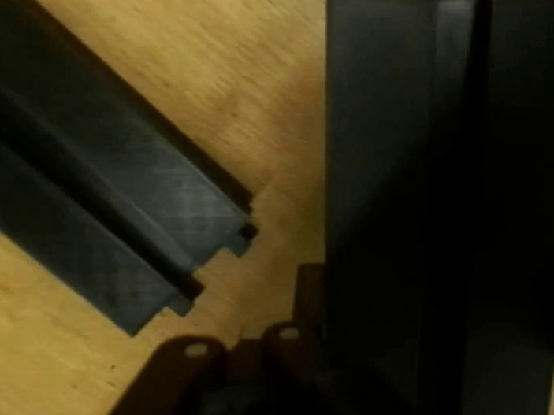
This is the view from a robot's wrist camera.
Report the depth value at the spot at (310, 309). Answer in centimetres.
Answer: ~13.5 cm
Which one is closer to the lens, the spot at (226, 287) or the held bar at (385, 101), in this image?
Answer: the held bar at (385, 101)
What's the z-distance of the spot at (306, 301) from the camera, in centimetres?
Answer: ~13.9 cm
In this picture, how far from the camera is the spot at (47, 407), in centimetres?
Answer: ~27.2 cm
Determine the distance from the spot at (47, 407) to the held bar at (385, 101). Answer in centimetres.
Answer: ~22.0 cm
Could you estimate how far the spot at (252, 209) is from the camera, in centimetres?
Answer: ~24.9 cm
